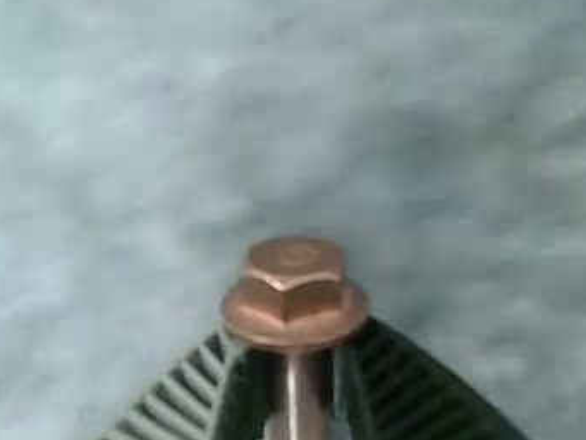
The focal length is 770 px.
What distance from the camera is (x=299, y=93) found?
118mm

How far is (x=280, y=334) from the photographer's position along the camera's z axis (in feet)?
0.353

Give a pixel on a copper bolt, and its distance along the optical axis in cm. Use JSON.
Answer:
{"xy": [296, 305], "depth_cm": 10.8}

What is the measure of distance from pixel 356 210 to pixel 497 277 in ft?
0.083

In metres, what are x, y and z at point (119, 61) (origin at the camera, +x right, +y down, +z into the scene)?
(-0.026, -0.024, 0.119)

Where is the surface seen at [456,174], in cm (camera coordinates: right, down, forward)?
(2.6, -0.7, 12.0)

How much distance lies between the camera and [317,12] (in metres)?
0.116

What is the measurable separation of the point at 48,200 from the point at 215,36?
36mm

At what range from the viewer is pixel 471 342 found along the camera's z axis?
0.125m

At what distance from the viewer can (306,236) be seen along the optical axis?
123mm

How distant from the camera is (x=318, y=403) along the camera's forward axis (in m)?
0.113

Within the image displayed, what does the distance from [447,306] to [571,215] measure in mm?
25

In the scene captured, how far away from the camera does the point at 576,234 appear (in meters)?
0.121

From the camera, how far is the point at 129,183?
0.122 meters
